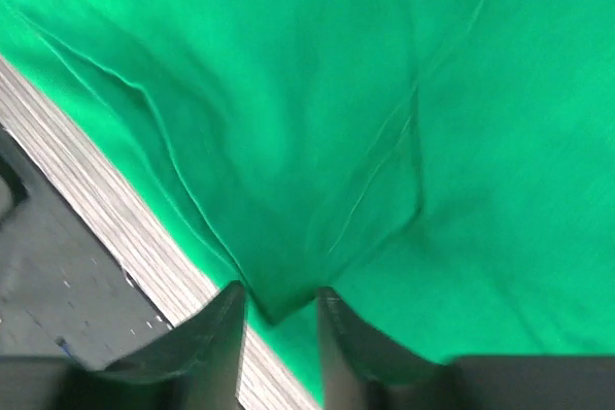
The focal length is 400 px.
end effector tip to the green cloth near (407,155) distance: 68 millimetres
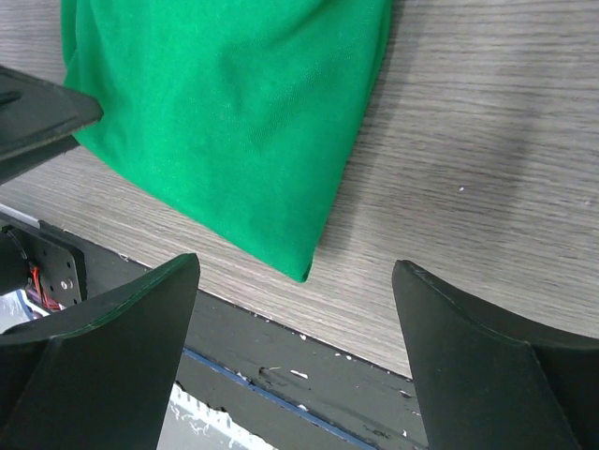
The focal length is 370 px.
end effector tip to the green cloth near (234,100) distance: 80 millimetres
